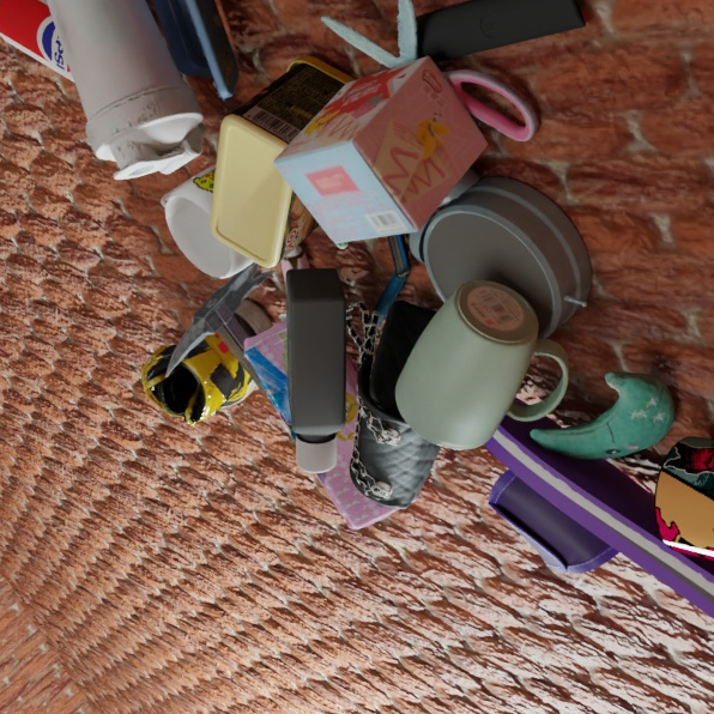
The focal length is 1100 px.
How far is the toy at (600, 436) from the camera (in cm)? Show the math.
Edges: (564, 454), (662, 380)
Real size ≈ 8.9 cm
Size in pixels = √((662 - 564)² + (454 - 380)²) = 123 px
Distance from the camera = focal length · real size / size in pixels = 1100 · 8.9 / 123 = 79.6 cm
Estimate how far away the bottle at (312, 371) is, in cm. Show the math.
Edges: (314, 268), (320, 474)
Real size ≈ 18.0 cm
Size in pixels = √((320 - 314)² + (474 - 268)²) = 206 px
Distance from the camera = focal length · real size / size in pixels = 1100 · 18.0 / 206 = 96.1 cm
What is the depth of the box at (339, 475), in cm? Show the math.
Edges: (275, 323), (388, 516)
Real size ≈ 21.7 cm
Size in pixels = √((388 - 275)² + (516 - 323)²) = 224 px
Distance from the camera = focal length · real size / size in pixels = 1100 · 21.7 / 224 = 106.6 cm
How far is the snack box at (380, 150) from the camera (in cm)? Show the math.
Edges: (313, 218), (463, 102)
Real size ≈ 12.9 cm
Size in pixels = √((463 - 313)² + (218 - 102)²) = 190 px
Distance from the camera = focal length · real size / size in pixels = 1100 · 12.9 / 190 = 74.7 cm
